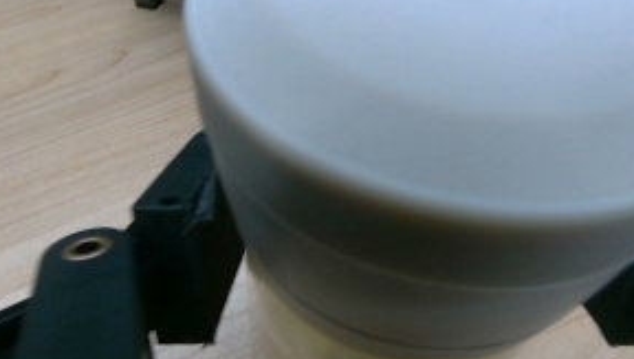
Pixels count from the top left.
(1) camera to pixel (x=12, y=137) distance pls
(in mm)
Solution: approximately 217 mm
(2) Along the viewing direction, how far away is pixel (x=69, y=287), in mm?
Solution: approximately 65 mm
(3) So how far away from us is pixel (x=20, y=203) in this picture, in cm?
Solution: approximately 19.7 cm
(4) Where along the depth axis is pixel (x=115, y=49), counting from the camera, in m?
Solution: approximately 0.253 m
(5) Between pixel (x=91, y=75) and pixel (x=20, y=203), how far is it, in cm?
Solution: approximately 7.5 cm
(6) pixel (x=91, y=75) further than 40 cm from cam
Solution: no
